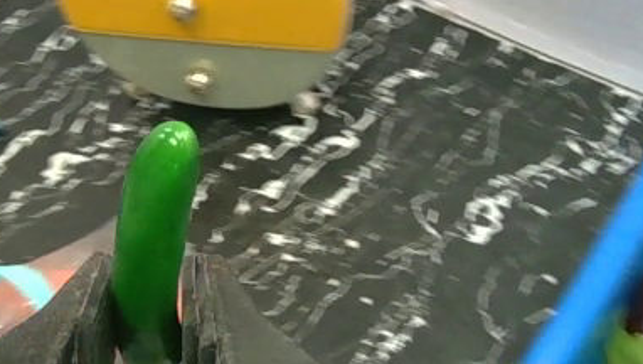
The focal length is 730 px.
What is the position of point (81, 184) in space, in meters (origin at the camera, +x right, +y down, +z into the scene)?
(-0.204, 0.002, 0.598)

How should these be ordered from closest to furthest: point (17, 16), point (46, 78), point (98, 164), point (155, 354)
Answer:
point (155, 354) < point (98, 164) < point (46, 78) < point (17, 16)

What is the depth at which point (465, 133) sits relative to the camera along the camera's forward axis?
622mm

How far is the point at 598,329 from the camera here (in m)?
0.406

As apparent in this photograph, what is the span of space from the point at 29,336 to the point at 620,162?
57.3 cm

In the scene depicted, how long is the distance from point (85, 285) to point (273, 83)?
48.1 centimetres

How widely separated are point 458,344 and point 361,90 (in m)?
0.247

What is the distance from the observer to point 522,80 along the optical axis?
2.159 ft

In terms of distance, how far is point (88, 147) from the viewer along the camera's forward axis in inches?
24.51

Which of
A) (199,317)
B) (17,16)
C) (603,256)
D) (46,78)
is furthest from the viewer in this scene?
(17,16)

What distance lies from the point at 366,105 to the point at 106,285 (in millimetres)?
541

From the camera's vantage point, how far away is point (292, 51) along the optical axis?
1.819 feet

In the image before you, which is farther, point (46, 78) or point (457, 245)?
point (46, 78)

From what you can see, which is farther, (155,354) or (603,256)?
(603,256)

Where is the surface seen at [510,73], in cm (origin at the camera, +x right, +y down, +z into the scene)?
(15.8, -9.3, 66.4)

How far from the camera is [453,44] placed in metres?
0.689

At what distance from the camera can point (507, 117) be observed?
24.91 inches

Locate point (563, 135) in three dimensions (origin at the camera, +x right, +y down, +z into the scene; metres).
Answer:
(0.187, -0.037, 0.619)

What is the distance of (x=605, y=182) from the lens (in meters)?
0.588

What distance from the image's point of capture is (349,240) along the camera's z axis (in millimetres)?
559

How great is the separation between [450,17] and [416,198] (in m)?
0.216

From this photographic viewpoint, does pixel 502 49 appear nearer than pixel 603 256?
No

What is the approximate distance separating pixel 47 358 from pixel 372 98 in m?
0.580
